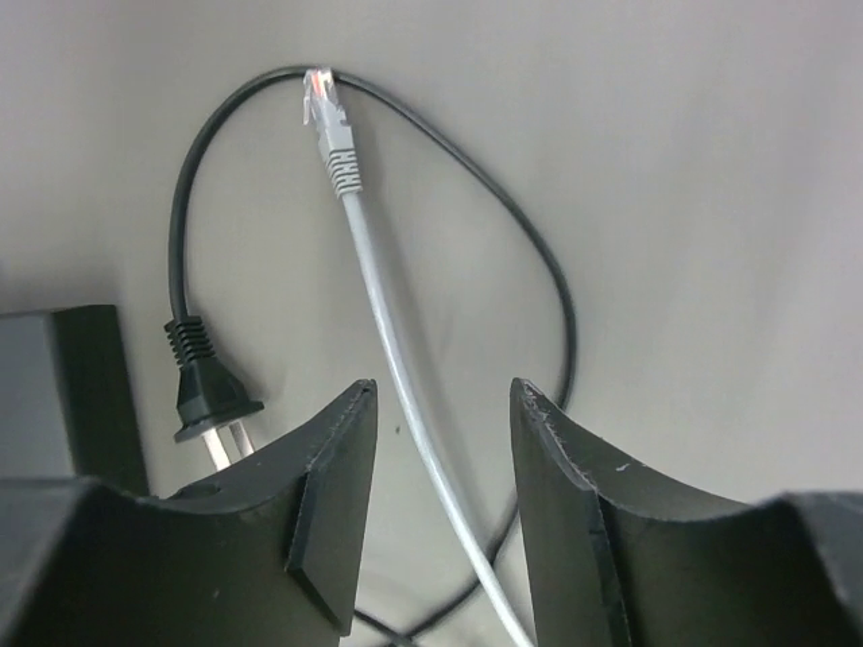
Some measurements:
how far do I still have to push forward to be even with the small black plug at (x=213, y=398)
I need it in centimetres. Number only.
1.7
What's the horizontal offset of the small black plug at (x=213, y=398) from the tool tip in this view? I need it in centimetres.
left 8.1
